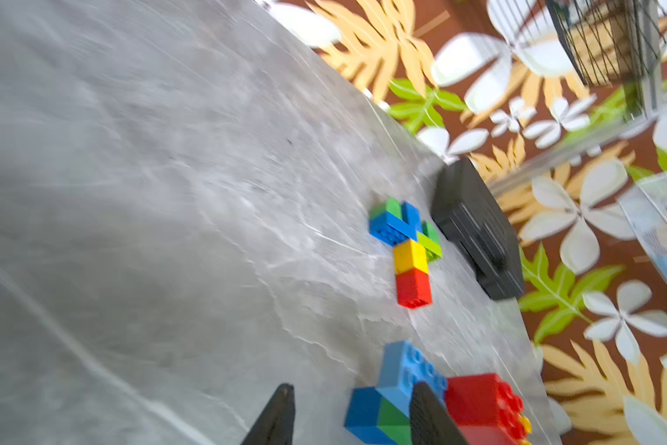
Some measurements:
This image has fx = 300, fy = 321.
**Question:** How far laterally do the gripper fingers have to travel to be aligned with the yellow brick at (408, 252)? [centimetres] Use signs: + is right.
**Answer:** 7.5

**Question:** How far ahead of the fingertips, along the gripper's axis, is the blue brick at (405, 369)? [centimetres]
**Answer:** 7.4

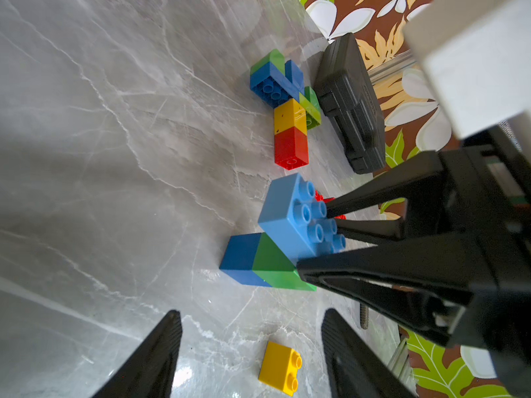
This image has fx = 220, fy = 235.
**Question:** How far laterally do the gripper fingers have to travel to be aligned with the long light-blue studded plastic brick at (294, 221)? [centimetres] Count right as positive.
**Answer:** 2.1

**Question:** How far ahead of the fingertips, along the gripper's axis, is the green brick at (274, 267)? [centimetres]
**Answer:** 5.8

